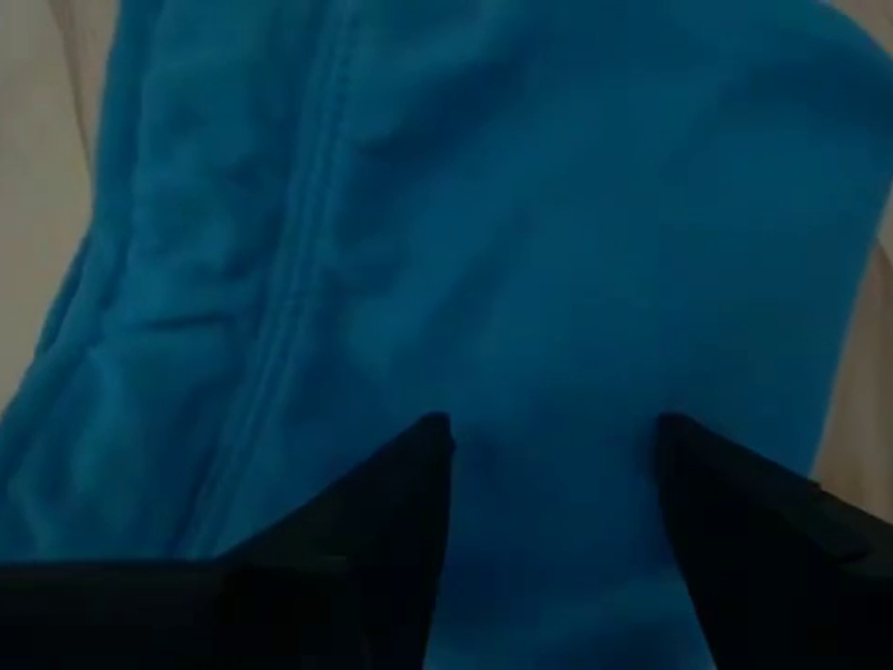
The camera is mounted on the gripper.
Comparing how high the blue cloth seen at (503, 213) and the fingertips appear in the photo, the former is higher.
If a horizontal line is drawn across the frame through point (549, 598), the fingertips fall above it.
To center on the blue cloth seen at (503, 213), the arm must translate left.
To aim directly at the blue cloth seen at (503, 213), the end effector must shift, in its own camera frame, up.
